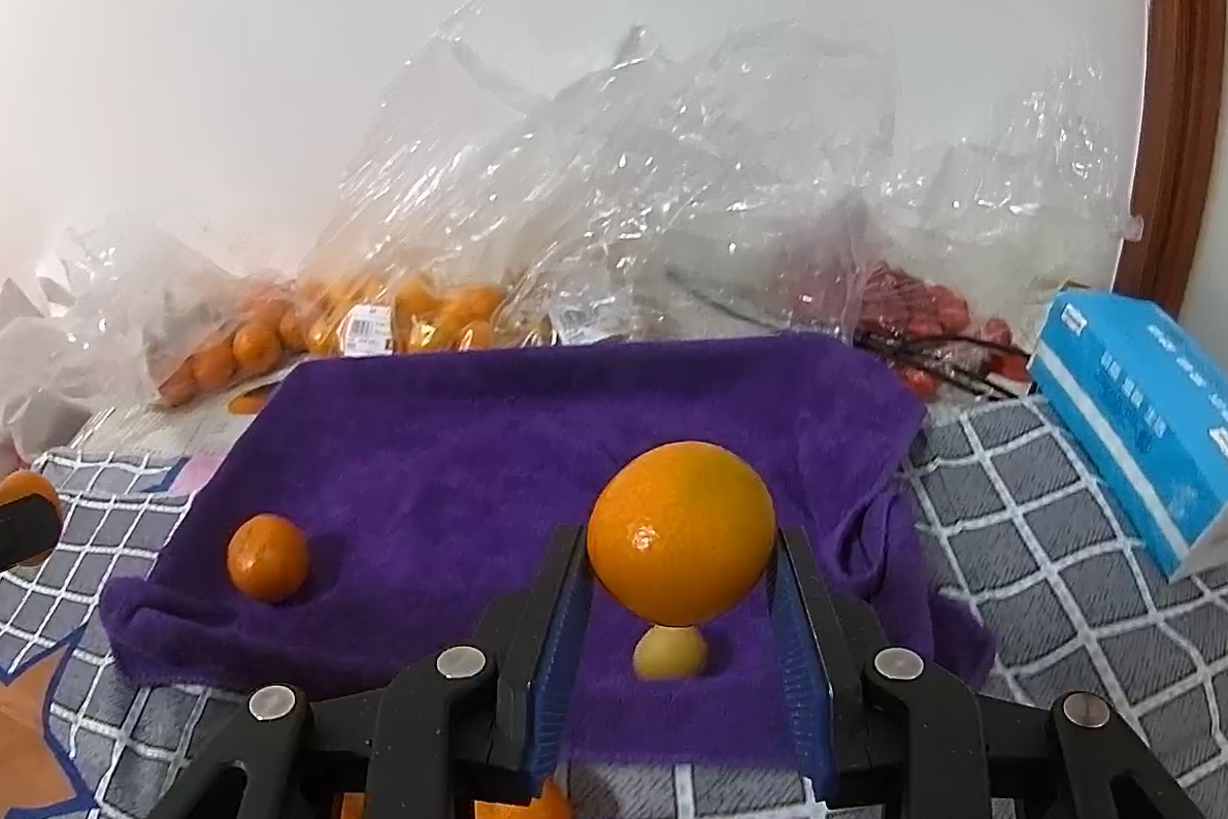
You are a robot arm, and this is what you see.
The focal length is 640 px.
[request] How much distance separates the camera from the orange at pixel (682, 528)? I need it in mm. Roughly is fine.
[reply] 102
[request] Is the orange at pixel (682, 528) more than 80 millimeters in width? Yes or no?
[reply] No.
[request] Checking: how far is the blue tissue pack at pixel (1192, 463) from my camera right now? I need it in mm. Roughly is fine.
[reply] 202
